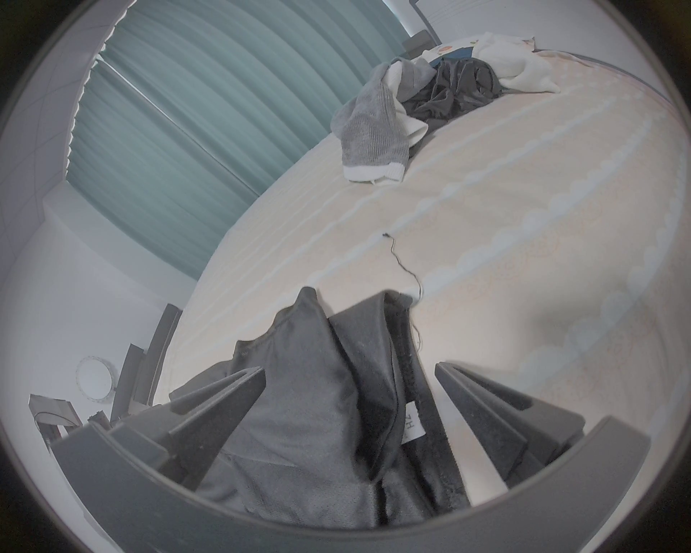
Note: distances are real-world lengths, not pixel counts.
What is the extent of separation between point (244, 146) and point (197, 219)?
3.082ft

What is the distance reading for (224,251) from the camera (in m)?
0.92

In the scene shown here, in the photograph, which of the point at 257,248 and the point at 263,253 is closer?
the point at 263,253

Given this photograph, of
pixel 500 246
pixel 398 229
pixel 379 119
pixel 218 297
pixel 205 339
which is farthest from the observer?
pixel 218 297

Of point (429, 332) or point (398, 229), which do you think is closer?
point (429, 332)

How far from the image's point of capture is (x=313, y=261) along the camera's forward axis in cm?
23.6

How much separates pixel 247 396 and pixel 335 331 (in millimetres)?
85

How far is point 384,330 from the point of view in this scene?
11.3cm

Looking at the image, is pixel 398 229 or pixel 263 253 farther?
pixel 263 253

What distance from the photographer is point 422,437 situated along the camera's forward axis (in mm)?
76

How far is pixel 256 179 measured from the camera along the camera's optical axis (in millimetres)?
1384

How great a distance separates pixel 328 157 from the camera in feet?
1.71

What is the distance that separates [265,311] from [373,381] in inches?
7.70

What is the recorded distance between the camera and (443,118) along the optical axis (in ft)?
0.73

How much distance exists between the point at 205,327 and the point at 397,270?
51.7 centimetres

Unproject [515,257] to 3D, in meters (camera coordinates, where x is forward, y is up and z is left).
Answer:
(0.094, 0.012, -0.109)

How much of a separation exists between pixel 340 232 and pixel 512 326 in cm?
20.2

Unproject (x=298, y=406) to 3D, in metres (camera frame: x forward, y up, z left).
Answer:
(0.130, -0.105, 0.038)

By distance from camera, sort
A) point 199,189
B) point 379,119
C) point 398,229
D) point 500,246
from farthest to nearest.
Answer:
point 199,189 → point 379,119 → point 398,229 → point 500,246

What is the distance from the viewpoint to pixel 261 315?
25.1 centimetres

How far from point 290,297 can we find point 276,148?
4.937 feet

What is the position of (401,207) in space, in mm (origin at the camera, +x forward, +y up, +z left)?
(187, 73, -59)

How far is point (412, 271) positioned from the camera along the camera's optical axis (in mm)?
140
